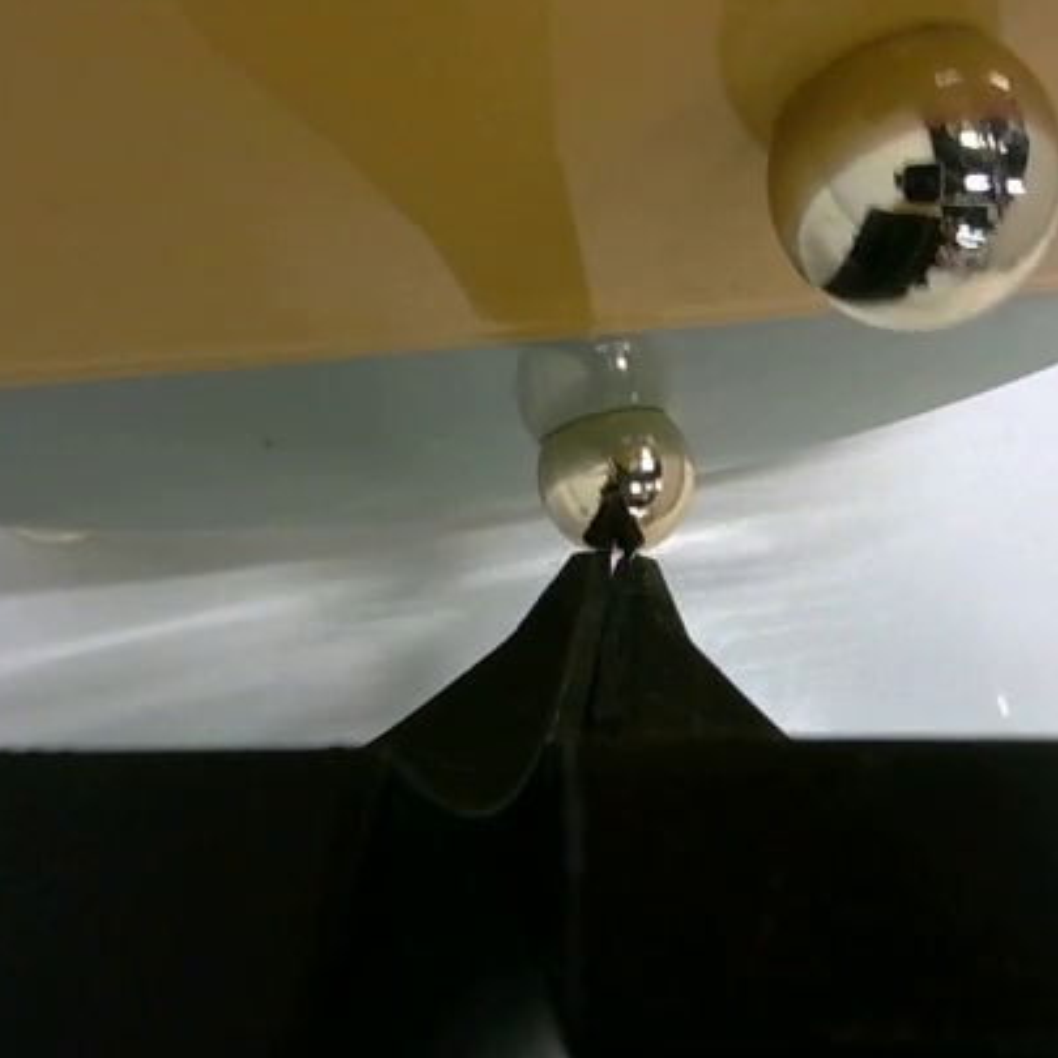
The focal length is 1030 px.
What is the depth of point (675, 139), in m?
0.089
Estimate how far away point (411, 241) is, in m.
0.094
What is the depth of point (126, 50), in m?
0.068
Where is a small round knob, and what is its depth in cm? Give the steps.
Position in the image: (913, 152)
Opposite edges: (785, 247), (1054, 113)
Apparent span = √((1054 - 785)² + (247 - 113)²) = 301 px
True span ≈ 2.3 cm
Depth = focal length × true span / apparent span = 1030 × 2.3 / 301 = 7.9 cm
